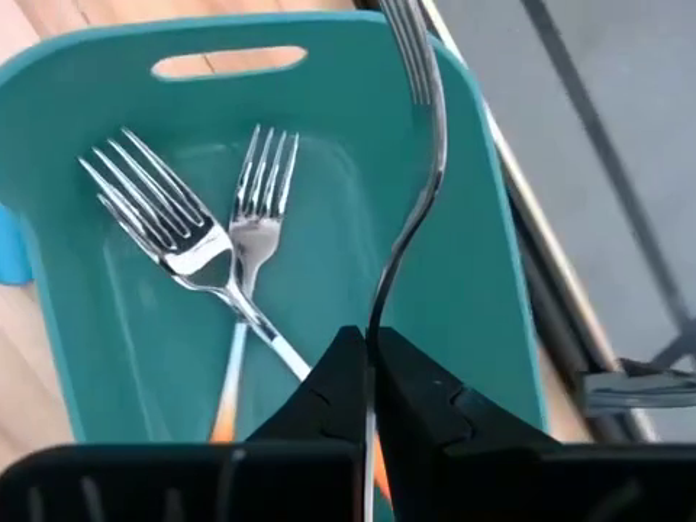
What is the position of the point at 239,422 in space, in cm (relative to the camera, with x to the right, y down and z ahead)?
(-4.6, 6.9, 19.9)

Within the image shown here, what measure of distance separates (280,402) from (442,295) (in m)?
0.09

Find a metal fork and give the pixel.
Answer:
(437,154)

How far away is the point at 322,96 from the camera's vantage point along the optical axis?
172 mm

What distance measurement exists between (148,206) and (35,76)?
0.07 meters

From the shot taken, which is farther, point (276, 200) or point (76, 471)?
point (276, 200)

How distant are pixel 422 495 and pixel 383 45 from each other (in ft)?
0.41

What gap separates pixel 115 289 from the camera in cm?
18.3

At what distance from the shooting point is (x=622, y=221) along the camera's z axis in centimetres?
109.8

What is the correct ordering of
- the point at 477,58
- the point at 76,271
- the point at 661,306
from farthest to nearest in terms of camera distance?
1. the point at 661,306
2. the point at 477,58
3. the point at 76,271

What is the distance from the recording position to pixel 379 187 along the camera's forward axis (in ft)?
0.68

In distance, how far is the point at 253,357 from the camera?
20.1cm

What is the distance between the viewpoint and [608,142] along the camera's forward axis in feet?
3.54

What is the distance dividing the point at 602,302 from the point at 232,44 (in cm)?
112.5

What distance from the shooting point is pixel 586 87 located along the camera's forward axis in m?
1.05

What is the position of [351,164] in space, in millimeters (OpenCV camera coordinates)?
(1, -43, 212)

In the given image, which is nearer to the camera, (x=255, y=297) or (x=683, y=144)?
(x=255, y=297)

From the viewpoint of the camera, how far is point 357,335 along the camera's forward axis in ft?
0.34
